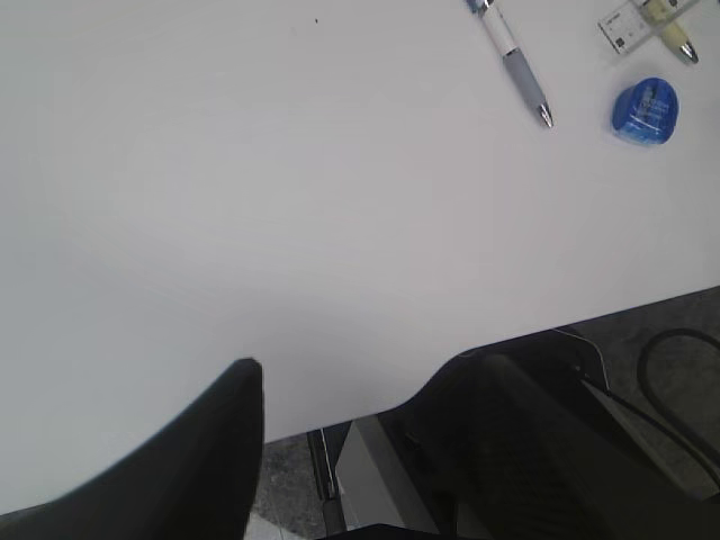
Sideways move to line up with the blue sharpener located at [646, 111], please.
Right: 7.2 in.

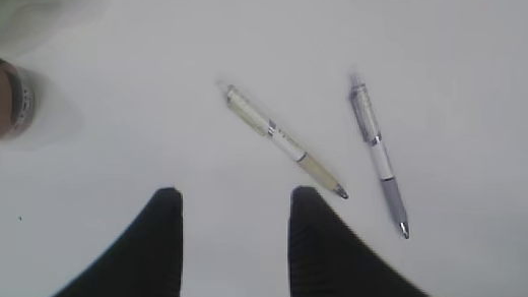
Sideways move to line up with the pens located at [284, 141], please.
Right: 1.7 in.

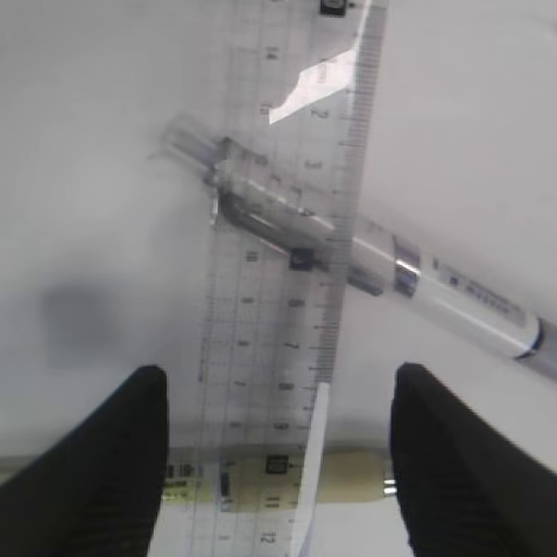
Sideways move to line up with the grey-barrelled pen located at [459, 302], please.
Right: 1.5 in.

